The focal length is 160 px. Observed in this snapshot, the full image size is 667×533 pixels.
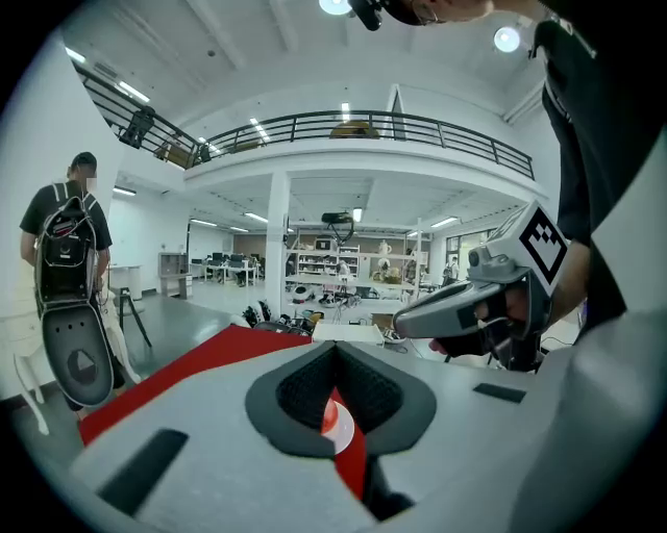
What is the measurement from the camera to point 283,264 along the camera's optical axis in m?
2.35

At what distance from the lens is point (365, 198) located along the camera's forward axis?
366.4cm

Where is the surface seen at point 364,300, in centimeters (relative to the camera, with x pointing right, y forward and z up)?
(55.1, 268.6, -62.5)

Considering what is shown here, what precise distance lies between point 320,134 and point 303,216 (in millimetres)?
3247

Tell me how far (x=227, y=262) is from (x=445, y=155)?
7.26 m

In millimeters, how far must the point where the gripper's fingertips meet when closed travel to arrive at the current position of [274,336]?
625

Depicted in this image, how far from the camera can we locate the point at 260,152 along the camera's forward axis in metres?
2.09

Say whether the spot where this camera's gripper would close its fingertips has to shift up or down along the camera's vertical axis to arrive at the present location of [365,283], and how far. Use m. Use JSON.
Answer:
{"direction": "down", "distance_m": 0.213}

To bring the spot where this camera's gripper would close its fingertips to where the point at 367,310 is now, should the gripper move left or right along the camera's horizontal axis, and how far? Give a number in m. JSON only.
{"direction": "right", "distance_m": 0.486}

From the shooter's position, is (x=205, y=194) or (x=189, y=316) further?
(x=205, y=194)

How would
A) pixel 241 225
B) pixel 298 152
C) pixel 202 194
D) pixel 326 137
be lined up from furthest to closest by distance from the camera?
pixel 241 225 > pixel 202 194 > pixel 326 137 > pixel 298 152

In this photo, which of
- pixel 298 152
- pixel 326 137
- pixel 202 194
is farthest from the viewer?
pixel 202 194

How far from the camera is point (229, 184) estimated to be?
257.8 cm

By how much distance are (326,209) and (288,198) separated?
2.55m

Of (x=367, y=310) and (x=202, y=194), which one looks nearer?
(x=367, y=310)

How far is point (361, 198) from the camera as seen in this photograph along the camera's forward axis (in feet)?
12.05

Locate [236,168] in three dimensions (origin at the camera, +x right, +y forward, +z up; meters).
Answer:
(-1.699, 2.254, 1.705)

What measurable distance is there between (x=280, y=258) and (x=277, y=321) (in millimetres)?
900

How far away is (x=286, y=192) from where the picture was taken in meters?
2.25

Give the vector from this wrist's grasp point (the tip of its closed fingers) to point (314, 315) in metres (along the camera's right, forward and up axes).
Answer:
(-0.345, 2.659, -0.880)

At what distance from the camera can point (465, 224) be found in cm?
465.9

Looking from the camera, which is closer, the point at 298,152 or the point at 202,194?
the point at 298,152

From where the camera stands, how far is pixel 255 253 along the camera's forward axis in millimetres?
6428

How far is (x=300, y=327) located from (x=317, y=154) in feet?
8.24

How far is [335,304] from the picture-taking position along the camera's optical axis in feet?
7.09

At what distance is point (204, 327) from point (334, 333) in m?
2.62

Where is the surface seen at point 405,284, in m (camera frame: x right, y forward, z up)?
(1.080, 2.191, -0.296)
